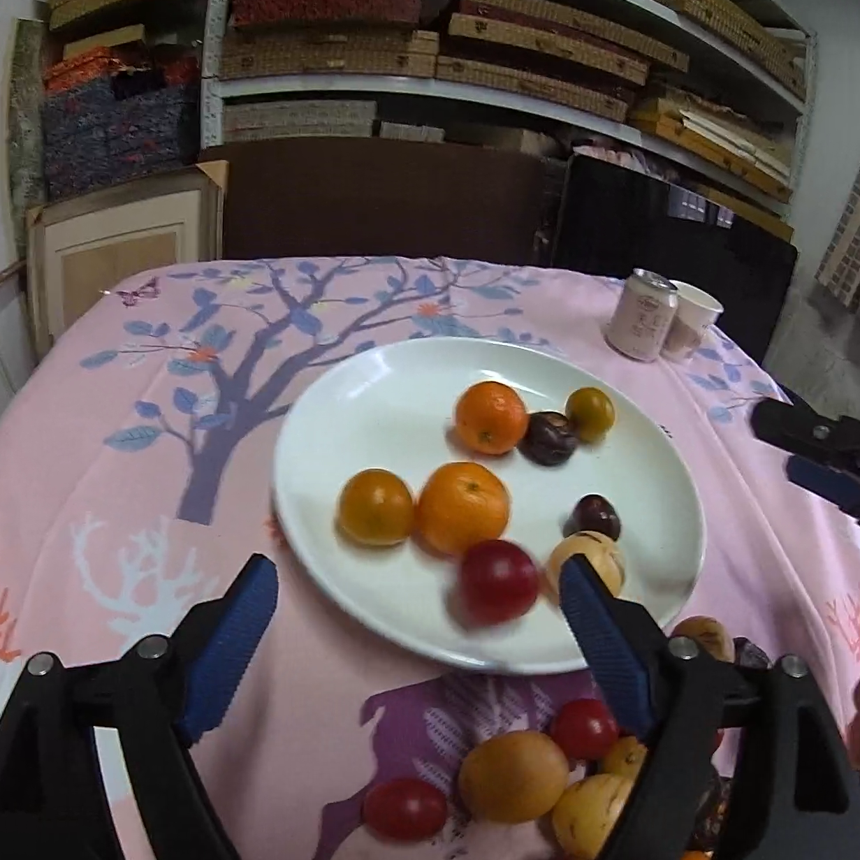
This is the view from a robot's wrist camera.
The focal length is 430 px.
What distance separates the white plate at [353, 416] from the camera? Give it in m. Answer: 0.276 m
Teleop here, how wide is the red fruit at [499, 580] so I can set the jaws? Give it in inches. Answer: 1.5 in
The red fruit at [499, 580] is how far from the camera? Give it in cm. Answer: 17.0 cm
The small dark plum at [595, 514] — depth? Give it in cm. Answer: 21.4 cm
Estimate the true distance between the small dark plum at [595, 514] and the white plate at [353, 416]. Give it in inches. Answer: 6.3 in
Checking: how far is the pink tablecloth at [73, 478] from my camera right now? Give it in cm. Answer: 21.6 cm
